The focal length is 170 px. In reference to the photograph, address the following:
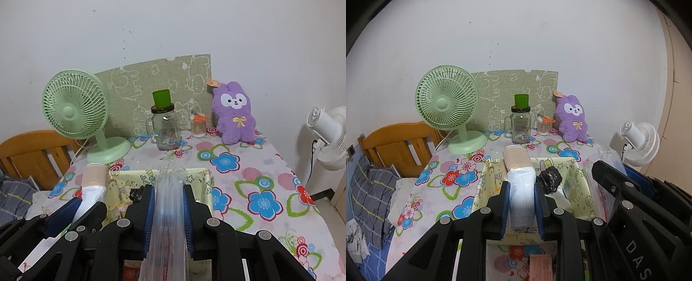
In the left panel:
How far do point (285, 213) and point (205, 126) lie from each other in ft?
1.276

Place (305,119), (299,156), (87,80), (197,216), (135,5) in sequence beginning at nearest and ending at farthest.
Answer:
(197,216), (87,80), (135,5), (305,119), (299,156)

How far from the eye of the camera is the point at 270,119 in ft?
2.096

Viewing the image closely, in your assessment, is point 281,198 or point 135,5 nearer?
point 281,198

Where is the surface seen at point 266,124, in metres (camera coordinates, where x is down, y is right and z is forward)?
(-0.072, 0.405, 0.649)

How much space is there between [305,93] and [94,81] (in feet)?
2.713

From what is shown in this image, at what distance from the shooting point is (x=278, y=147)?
27.50 inches

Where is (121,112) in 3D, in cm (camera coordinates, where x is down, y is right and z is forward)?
(-11.1, -20.1, 63.9)

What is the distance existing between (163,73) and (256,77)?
354 mm

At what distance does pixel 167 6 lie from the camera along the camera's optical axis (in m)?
0.450

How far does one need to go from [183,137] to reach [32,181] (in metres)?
0.931

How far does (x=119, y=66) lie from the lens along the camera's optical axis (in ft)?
1.825

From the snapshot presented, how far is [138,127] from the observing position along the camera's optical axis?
0.668 metres

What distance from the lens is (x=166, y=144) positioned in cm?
53.1

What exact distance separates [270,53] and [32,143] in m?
1.179

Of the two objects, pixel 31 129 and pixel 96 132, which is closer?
pixel 96 132

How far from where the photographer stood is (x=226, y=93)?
53.5 cm

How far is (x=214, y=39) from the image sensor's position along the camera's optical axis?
50.6 centimetres

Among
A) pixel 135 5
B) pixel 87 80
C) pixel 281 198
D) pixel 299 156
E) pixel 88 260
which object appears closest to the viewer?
pixel 88 260

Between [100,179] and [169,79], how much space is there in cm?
49.7

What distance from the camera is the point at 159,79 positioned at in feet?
1.910

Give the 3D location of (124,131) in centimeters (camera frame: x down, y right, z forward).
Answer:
(-3.8, -19.8, 67.6)

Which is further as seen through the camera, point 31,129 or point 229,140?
point 31,129
